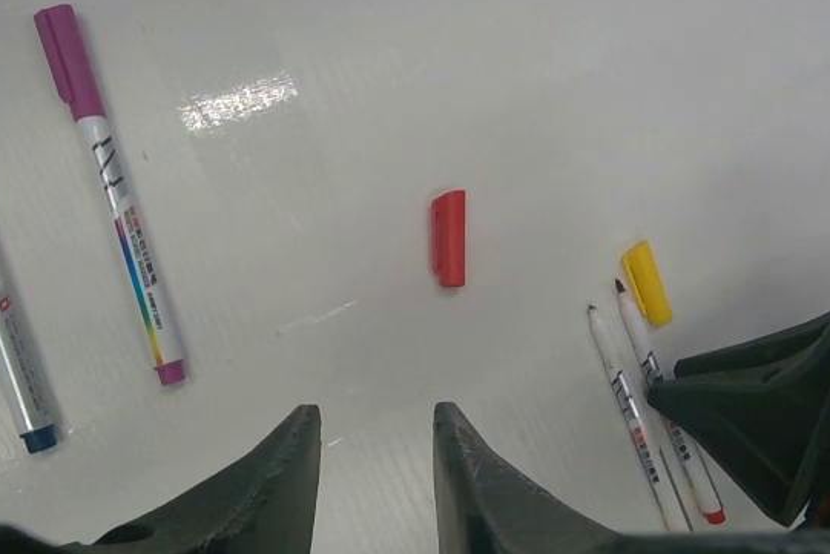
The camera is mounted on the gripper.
Operator: Pushing it away from the image centre, which direction does the yellow cap at (x=638, y=260) go: right or left?
Robot: right
Operator: To centre the yellow cap at (x=638, y=260) in the photo, should the yellow cap at (x=638, y=260) be slid left or right, as seen from the camera?
Robot: left
Operator: If something is placed just left of the pink cap at (x=62, y=42) in the picture, is it on the side of the pink cap at (x=62, y=42) that faces the red cap at (x=448, y=206)?
Robot: no
Operator: If the arm is centered on the pink cap at (x=62, y=42) and needs to be centered on the red cap at (x=448, y=206), does it move right or left in the camera view?
Robot: right
